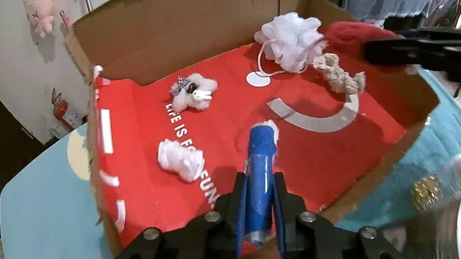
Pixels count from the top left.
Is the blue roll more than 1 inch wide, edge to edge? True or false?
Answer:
False
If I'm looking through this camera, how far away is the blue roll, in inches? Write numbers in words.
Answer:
Five inches
